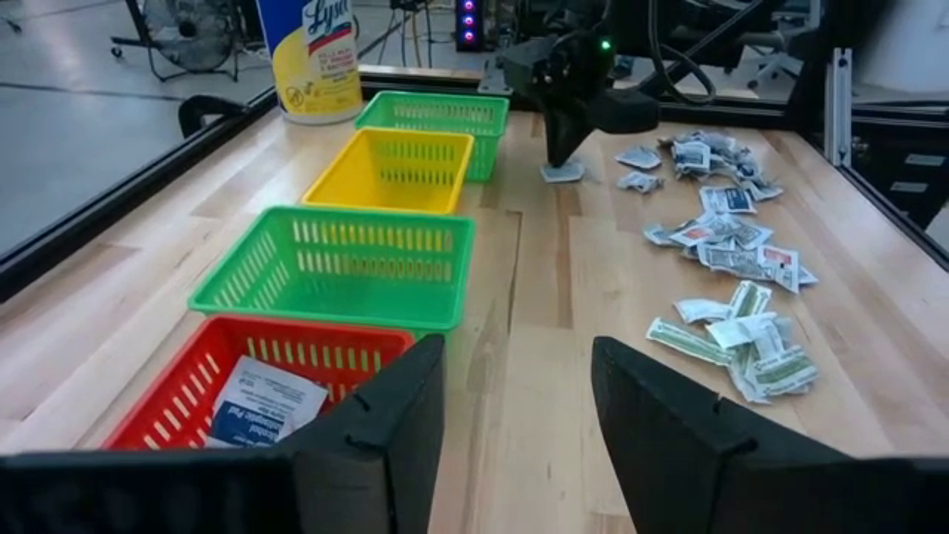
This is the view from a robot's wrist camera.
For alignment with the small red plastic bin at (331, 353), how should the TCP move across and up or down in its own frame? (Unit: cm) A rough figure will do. 9 centimeters left / 7 centimeters down
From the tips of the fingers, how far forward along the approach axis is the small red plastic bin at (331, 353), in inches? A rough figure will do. 5 inches
